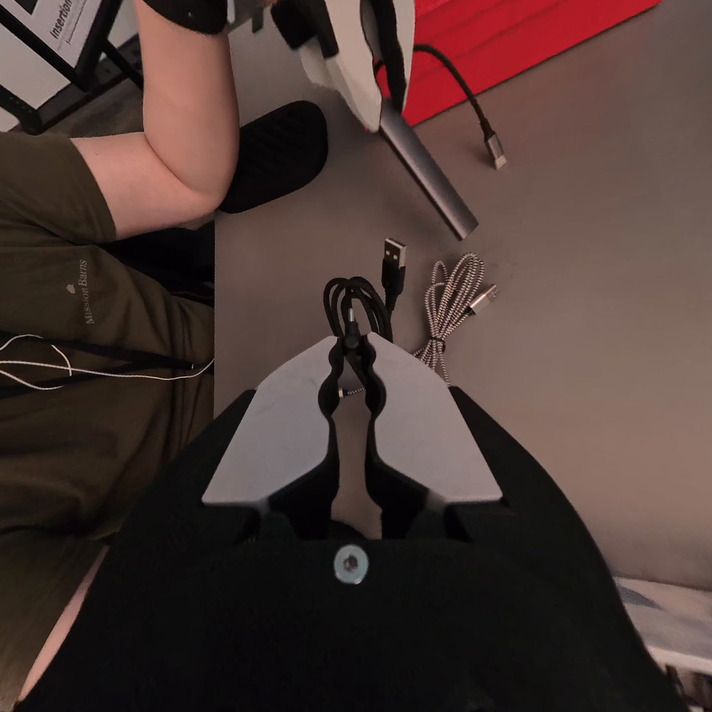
**Which one's nearer, point (550, 503) or the olive shirt at pixel (52, 300)? Tell me briefly.**
Point (550, 503), I think.

**Farther one, the grey plug at pixel (495, 148) or point (591, 473)? Tell me briefly.**
The grey plug at pixel (495, 148) is the more distant one.

**What is the distance between the camera and point (490, 88)? Tell me briefly.**
Maybe 0.319 m.

